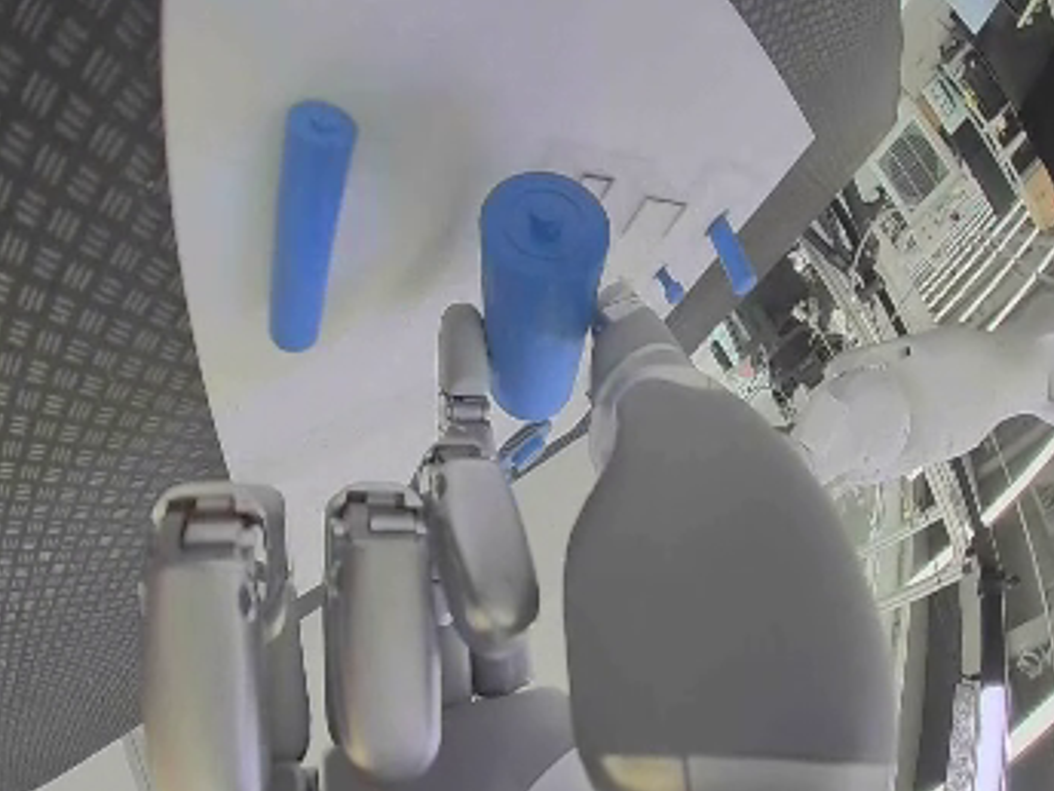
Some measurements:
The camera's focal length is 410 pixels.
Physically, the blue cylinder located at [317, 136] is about 5.0 centimetres in length.
